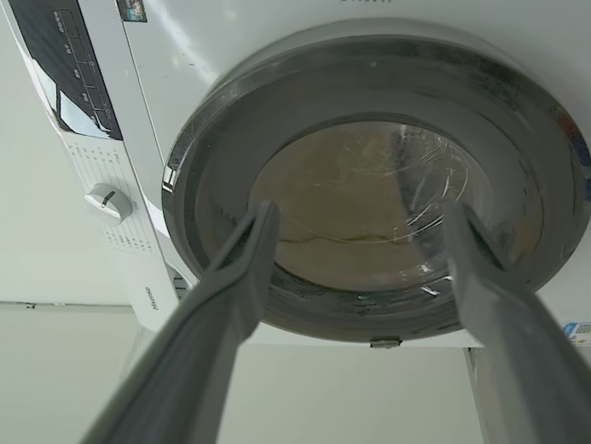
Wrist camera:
Compare the spot at pixel 187,73 with the spot at pixel 7,175: which one is closer to the camera? -> spot at pixel 187,73
What depth does the camera see the door at 220,170 at (cm)? Just the number. -> 45
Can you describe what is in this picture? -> A two-fingered grey gripper is in front of a white front-loading washing machine with a round glass-windowed door, a knob and a dark display panel.
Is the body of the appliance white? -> Yes, it's white.
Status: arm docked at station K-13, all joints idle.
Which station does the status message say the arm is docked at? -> Station K-13
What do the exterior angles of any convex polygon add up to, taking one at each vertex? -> They always add up to 360 degrees.
Please determine whether the spot at pixel 32,55 is closer to the camera than the spot at pixel 37,174. Yes or no? -> Yes
Depth estimate for the spot at pixel 459,356, please. Answer in cm. Just the number. -> 146
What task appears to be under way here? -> The gripper seems to be approaching a laundry machine, perhaps to operate it or handle laundry.
